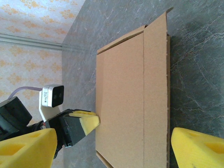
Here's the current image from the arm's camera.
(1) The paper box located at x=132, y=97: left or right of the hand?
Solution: right
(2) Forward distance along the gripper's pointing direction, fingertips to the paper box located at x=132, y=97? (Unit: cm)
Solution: 8.3 cm
